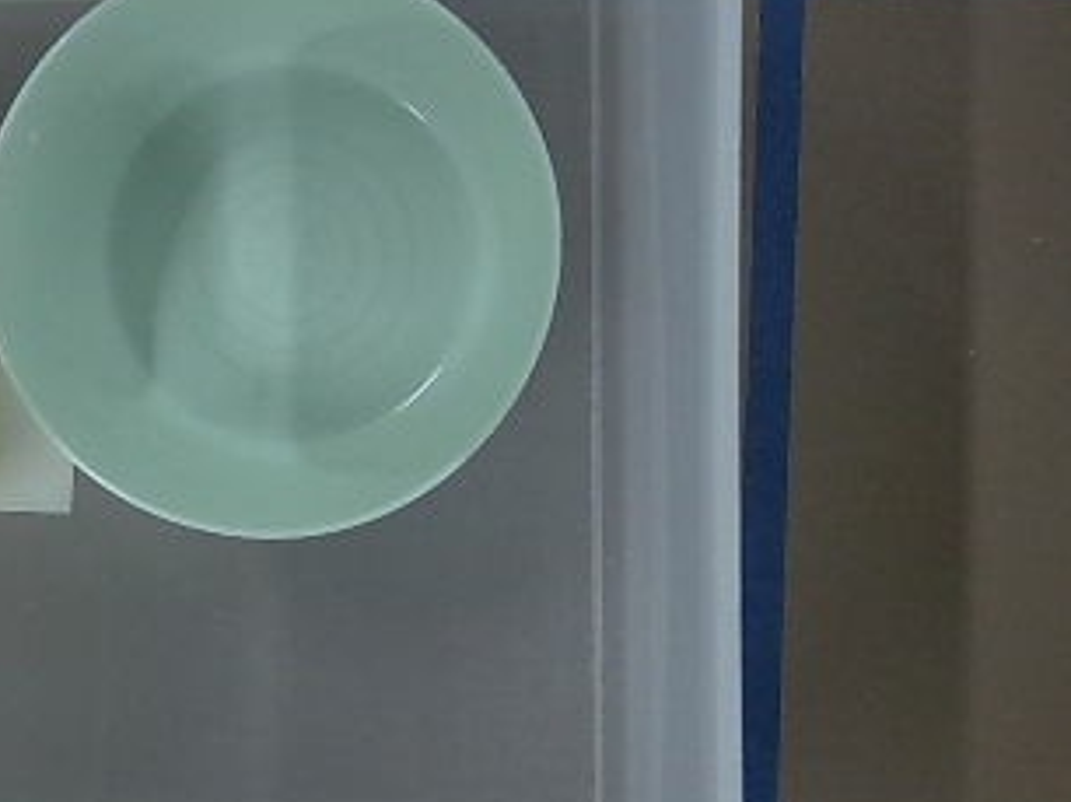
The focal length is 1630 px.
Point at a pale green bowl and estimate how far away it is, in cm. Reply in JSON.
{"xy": [267, 218], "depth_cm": 37.4}
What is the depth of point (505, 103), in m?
0.333
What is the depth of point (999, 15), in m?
0.367
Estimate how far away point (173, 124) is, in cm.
37.5
